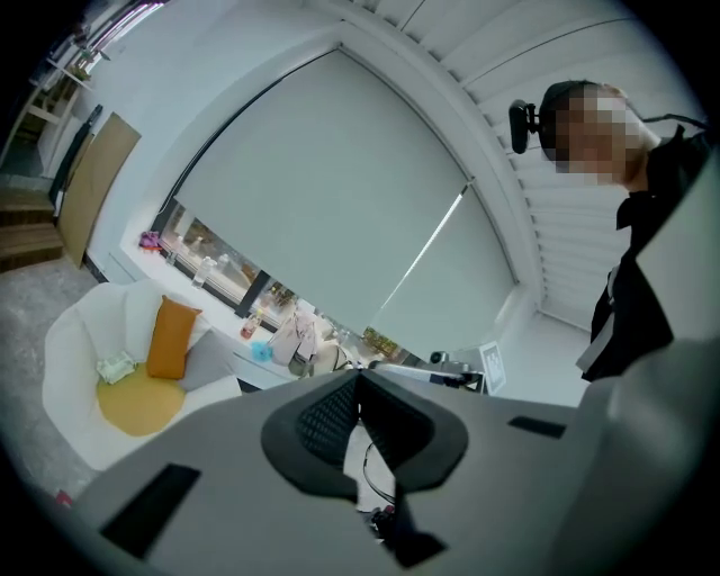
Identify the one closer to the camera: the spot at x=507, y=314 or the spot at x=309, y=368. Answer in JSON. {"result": "spot at x=309, y=368"}
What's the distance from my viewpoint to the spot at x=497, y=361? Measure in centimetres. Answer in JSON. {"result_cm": 18}
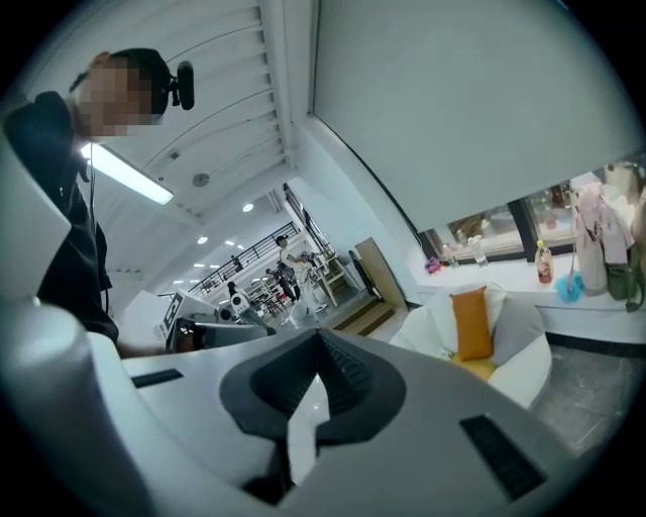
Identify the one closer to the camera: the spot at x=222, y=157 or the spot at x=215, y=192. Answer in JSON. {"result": "spot at x=222, y=157"}
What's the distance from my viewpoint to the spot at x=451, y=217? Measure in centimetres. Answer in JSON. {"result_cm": 89}
